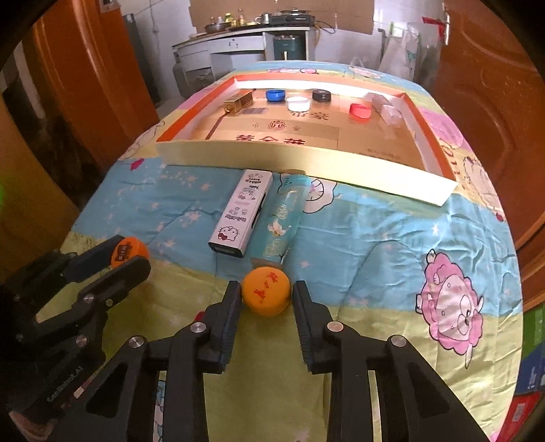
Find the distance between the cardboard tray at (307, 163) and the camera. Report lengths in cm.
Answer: 16.6 cm.
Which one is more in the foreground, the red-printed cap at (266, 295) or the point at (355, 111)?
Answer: The red-printed cap at (266, 295).
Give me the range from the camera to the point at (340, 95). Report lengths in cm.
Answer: 27.8 cm.
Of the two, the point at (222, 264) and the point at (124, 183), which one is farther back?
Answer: The point at (124, 183).
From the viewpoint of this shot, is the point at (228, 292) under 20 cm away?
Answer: Yep.
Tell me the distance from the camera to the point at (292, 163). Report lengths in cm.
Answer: 17.1 cm.
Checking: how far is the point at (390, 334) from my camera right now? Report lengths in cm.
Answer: 10.3 cm.
